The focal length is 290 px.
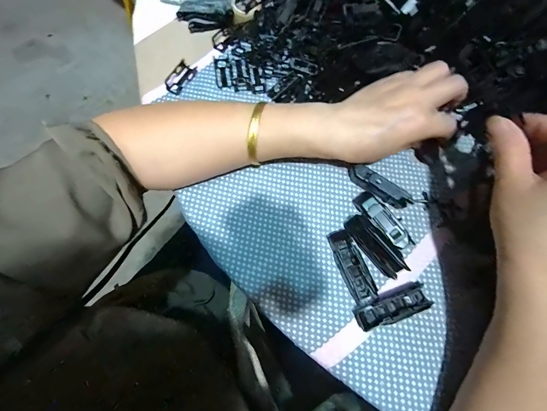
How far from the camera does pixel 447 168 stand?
30.1 centimetres

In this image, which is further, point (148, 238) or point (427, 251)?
point (148, 238)

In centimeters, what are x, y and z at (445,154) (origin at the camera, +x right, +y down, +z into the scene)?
(18.1, -5.4, 30.4)

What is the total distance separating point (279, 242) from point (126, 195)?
0.142 meters

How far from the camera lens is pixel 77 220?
0.209 metres

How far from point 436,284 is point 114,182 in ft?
0.977

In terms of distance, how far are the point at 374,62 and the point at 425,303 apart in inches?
9.70

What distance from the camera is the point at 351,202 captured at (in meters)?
0.291

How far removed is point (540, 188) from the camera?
7.11 inches

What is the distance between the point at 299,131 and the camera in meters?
0.258

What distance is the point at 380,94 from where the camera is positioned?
250 millimetres

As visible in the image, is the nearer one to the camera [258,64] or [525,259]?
[525,259]

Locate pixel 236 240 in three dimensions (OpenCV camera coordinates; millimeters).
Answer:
(-36, 34, 281)

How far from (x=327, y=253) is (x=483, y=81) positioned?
237 mm

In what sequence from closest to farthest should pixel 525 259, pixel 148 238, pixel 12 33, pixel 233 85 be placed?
pixel 525 259, pixel 233 85, pixel 148 238, pixel 12 33

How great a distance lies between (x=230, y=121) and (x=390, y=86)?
5.67 inches

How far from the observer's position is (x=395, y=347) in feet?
0.830

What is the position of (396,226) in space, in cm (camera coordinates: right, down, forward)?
(11.6, 1.9, 27.1)

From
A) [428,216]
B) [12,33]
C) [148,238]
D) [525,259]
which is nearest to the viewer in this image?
[525,259]

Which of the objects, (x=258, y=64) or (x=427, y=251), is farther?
(x=258, y=64)

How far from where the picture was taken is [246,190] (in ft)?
0.969

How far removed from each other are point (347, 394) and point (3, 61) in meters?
2.021

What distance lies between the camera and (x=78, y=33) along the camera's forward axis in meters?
1.478
